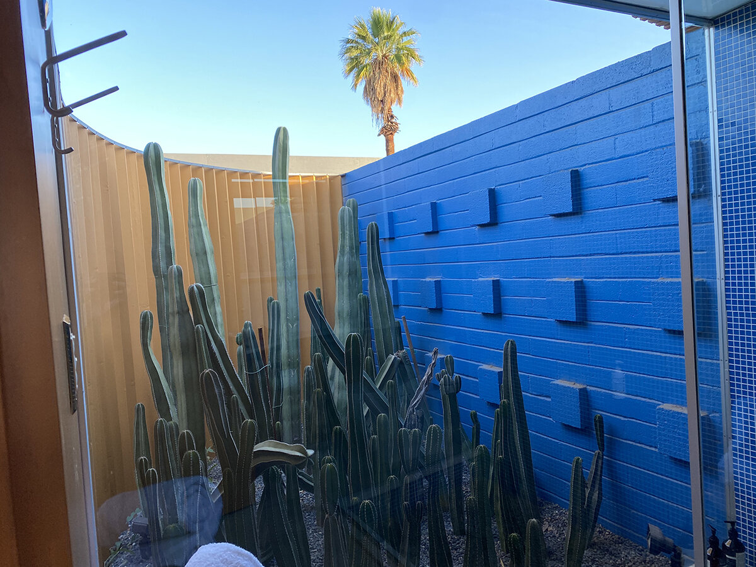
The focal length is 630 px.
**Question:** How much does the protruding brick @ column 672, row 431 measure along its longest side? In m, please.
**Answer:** approximately 0.17 m

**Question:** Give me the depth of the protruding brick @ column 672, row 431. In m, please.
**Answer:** approximately 1.89 m

